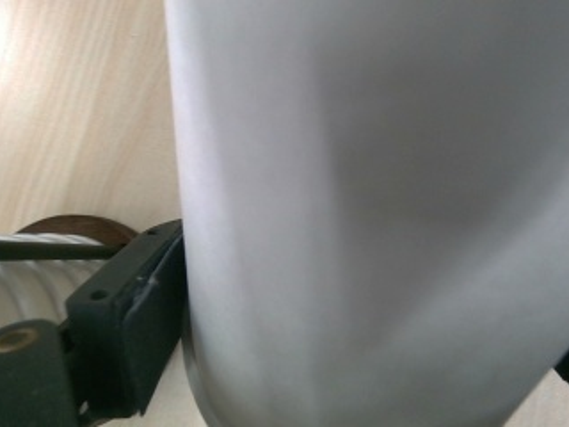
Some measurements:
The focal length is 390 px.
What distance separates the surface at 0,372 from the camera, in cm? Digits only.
5

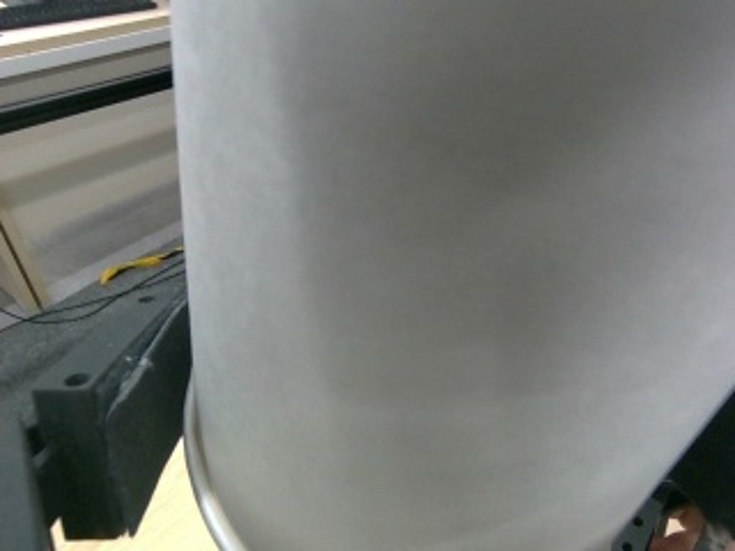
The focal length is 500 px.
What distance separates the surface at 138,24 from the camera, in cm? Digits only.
135

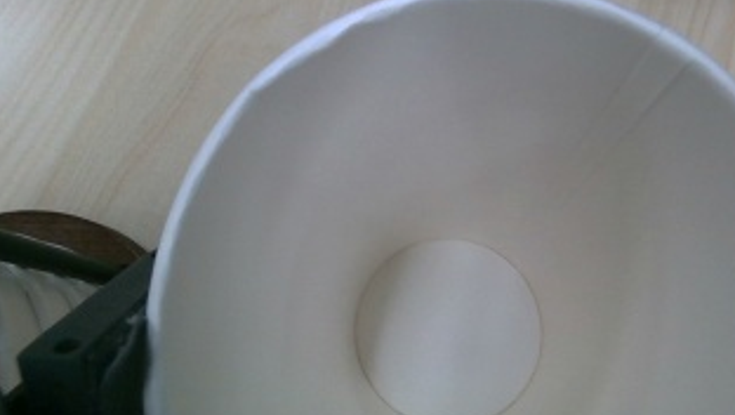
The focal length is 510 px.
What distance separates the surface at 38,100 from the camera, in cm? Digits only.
20

